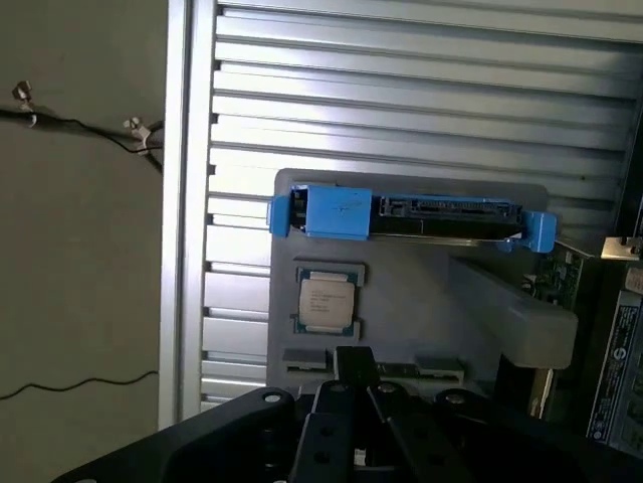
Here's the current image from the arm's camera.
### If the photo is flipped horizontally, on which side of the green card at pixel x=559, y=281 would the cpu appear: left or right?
Right.

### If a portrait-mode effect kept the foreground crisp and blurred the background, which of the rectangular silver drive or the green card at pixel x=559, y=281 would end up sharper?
The rectangular silver drive.

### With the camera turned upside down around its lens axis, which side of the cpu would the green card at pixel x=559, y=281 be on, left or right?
Left.

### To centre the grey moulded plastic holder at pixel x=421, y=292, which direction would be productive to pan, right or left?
Right.

